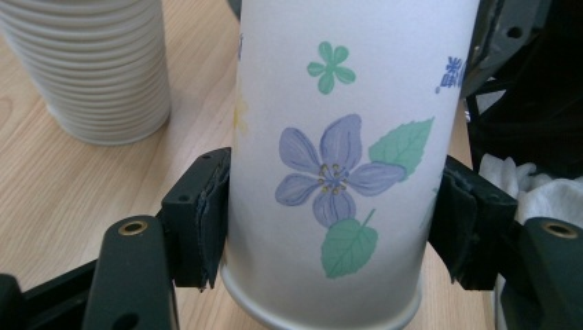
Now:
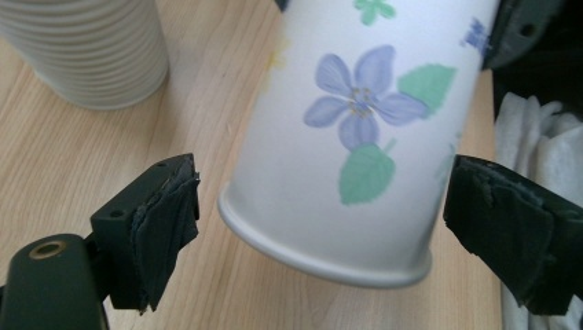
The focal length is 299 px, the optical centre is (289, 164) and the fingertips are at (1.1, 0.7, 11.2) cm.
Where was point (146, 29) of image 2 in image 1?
[153, 76]
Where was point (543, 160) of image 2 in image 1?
[523, 211]
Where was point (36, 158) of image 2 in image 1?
[30, 185]
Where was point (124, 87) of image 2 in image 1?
[126, 124]
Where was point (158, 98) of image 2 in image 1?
[157, 138]
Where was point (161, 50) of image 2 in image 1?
[164, 96]
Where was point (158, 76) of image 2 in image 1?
[159, 118]
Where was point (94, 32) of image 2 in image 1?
[106, 69]
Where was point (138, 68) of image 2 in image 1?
[141, 107]
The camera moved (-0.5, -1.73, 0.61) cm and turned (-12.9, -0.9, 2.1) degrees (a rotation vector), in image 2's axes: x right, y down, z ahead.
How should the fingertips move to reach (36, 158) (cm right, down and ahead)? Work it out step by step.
Same point in image 1: (30, 185)
Lens distortion: small
With the camera's turn undone = (30, 185) rotated by (12.9, 0.9, -2.1) degrees = (36, 127)
Parallax in y = 127 - 158 = -31 px
Pixels from centre = 127 - 164 = -37 px
Depth = (focal length * move down - pixels from centre * move ahead) / parallax = (299 * (-1.73) - (-37) * 0.61) / (-31) = (-517.27 - (-22.57)) / (-31) = -494.7 / (-31) = 16.0 cm
Right of the camera ~ -13.8 cm
Down from the camera ~ -0.3 cm
From the fingertips = (right, down, depth) - fingertips = (-13.8, -0.3, 16.0) - (1.1, 0.7, 11.2) = (-14.9, -1.0, 4.8) cm
Between the fingers? no
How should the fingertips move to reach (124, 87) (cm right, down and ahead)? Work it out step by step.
Same point in image 1: (126, 124)
Lens distortion: small
With the camera's turn undone = (126, 124) rotated by (12.9, 0.9, -2.1) degrees = (121, 59)
Parallax in y = 59 - 87 = -28 px
Pixels from centre = 59 - 164 = -105 px
Depth = (focal length * move down - pixels from centre * move ahead) / parallax = (299 * (-1.73) - (-105) * 0.61) / (-28) = (-517.27 - (-64.05)) / (-28) = -453.22 / (-28) = 16.2 cm
Right of the camera ~ -9.1 cm
Down from the camera ~ -4.2 cm
From the fingertips = (right, down, depth) - fingertips = (-9.1, -4.2, 16.2) - (1.1, 0.7, 11.2) = (-10.2, -4.9, 5.0) cm
Between the fingers? no
